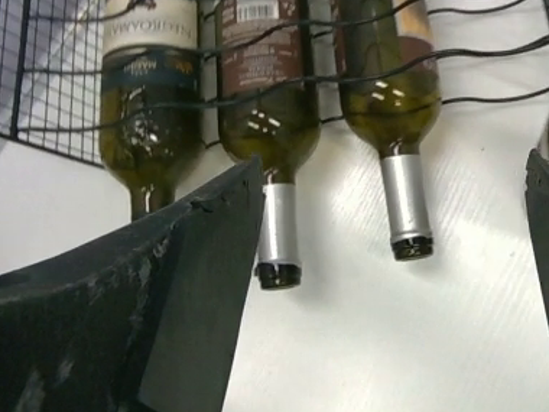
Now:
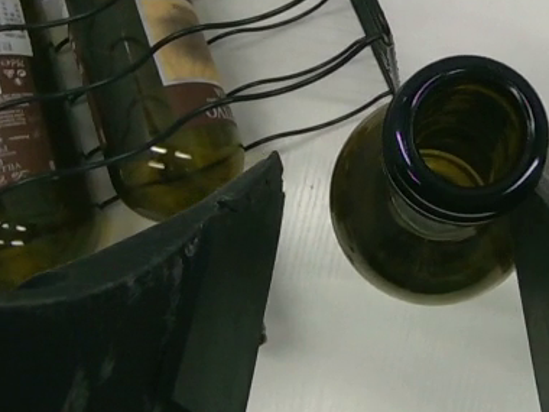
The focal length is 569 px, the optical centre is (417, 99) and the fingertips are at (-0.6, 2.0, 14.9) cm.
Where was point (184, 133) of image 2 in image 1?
[402, 76]
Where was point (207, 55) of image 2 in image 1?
[427, 22]
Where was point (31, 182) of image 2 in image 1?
[285, 88]
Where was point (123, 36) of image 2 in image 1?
out of view
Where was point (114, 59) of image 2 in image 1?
[363, 9]
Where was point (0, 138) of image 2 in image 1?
[273, 50]
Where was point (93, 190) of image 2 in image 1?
[319, 108]
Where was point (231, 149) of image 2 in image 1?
[433, 100]
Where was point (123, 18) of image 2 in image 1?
out of view
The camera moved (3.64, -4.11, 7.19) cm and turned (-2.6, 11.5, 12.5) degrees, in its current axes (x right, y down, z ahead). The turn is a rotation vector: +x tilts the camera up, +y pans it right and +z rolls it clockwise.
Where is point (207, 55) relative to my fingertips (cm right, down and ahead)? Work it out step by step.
Same point in image 1: (427, 22)
Lens distortion: small
Corrected for the turn = (427, 22) rotated by (2.6, -11.5, -12.5) degrees = (292, 6)
Disparity in x = 292 - 207 = 85 px
Pixels from centre = 292 - 417 = -125 px
Depth = (focal length * move right - pixels from centre * move ahead) / disparity = (569 * 3.64 - (-125) * 7.19) / 85 = (2071.16 - (-898.75)) / 85 = 2969.91 / 85 = 34.9 cm
Right of the camera = (x - centre x) * depth / focal length = (207 - 417) * 34.9 / 569 = -12.9 cm
Down from the camera = (y - centre y) * depth / focal length = (55 - 99) * 34.9 / 569 = -2.7 cm
Offset = (right, down, depth) - fingertips = (-12.9, -2.7, 34.9) - (-0.6, 2.0, 14.9) = (-12.3, -4.7, 20.0) cm
Would the fingertips close on that exact spot? no
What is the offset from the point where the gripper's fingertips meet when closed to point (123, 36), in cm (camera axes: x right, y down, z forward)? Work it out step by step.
Same point in image 1: out of view, so can't triangulate
Estimated depth ~ 31.7 cm
Right of the camera = (x - centre x) * depth / focal length = (123 - 417) * 31.7 / 569 = -16.4 cm
Down from the camera = (y - centre y) * depth / focal length = (36 - 99) * 31.7 / 569 = -3.5 cm
Offset = (right, down, depth) - fingertips = (-16.4, -3.5, 31.7) - (-0.6, 2.0, 14.9) = (-15.8, -5.5, 16.8) cm
Would the fingertips close on that exact spot? no
